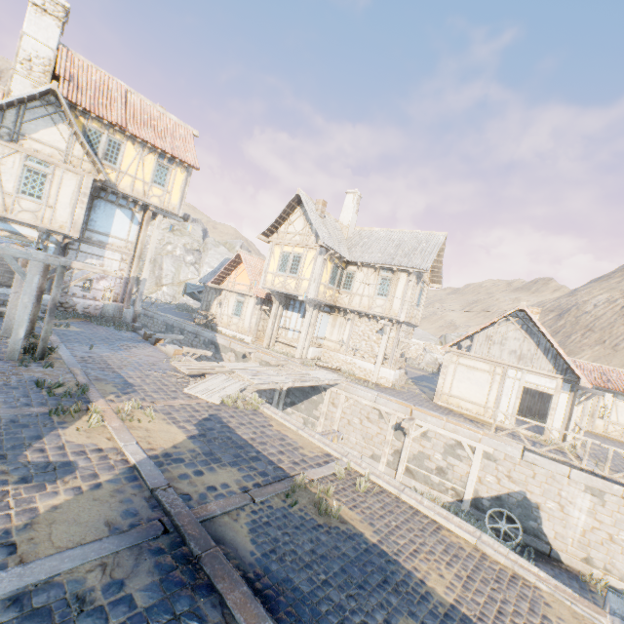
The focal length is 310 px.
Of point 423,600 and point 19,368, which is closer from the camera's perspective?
point 423,600

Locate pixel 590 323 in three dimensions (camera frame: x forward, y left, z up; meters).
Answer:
(58.84, -52.50, -2.11)

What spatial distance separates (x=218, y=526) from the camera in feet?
14.4

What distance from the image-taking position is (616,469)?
12.6 meters

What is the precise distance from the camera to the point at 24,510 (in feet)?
12.6

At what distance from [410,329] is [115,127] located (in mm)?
20060

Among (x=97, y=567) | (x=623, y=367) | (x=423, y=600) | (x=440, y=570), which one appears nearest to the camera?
(x=97, y=567)

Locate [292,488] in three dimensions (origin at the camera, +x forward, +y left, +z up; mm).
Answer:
(5730, 367, -3250)

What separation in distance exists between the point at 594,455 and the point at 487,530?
6815mm

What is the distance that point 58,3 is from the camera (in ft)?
48.5

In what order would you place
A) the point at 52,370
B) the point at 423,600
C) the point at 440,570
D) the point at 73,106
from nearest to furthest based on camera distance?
the point at 423,600, the point at 440,570, the point at 52,370, the point at 73,106

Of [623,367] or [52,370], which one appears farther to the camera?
[623,367]

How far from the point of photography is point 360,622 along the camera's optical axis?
350 cm

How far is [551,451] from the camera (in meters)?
12.8

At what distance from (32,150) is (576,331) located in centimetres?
7713

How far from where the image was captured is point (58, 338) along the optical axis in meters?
11.4

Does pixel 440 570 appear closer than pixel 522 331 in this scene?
Yes

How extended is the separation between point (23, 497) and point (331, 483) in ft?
14.8

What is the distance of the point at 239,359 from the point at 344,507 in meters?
15.6

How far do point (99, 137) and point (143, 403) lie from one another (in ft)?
48.4

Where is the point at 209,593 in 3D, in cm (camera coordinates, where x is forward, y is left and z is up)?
(338, 111, -305)

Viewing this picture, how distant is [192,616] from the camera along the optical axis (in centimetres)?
310

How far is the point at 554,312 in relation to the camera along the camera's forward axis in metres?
72.6
